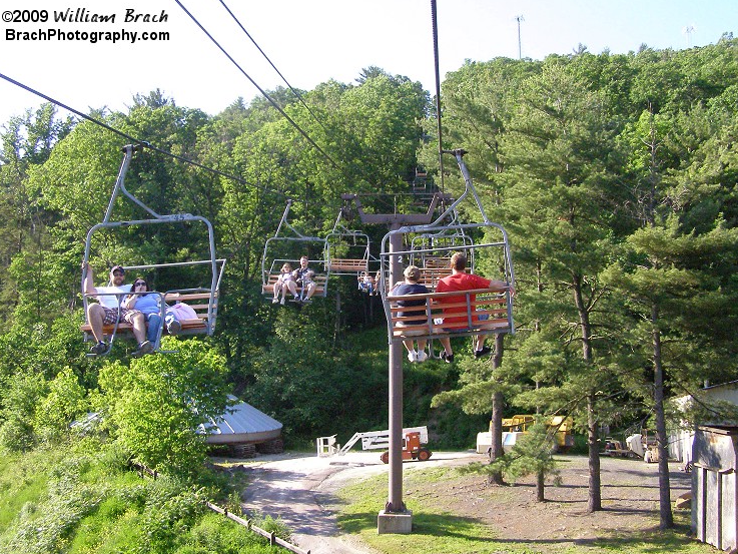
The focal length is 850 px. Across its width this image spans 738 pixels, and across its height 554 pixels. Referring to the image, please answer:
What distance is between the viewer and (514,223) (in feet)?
66.7

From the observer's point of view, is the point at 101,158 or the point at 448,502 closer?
the point at 448,502

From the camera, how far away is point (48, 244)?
50.7m

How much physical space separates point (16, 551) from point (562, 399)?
15.7 meters

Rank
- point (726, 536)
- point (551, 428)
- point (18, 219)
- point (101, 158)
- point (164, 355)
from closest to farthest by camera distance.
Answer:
point (726, 536) < point (551, 428) < point (164, 355) < point (101, 158) < point (18, 219)

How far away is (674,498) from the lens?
21.6m

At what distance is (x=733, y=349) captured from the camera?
59.9ft

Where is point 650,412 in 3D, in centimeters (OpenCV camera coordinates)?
(649, 312, 1957)

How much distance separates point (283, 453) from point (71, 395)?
9309 mm

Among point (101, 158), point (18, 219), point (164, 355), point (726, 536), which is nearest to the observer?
point (726, 536)

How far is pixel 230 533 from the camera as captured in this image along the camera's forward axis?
19146mm

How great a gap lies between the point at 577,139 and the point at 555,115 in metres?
2.02

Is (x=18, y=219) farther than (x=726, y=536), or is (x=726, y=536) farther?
(x=18, y=219)

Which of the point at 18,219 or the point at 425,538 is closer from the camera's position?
the point at 425,538

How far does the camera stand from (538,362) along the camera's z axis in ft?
64.9

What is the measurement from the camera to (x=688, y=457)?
26.5 metres

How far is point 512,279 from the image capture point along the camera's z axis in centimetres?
1080

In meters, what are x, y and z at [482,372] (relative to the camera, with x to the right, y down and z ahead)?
(3.16, 2.65, 23.66)

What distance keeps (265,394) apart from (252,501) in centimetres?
1383

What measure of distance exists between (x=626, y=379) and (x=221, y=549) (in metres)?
9.88

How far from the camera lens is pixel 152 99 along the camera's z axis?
5295 centimetres

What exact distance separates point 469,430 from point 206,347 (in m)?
14.3

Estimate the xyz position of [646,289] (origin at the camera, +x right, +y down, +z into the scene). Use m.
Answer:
(6.02, 0.26, 18.43)
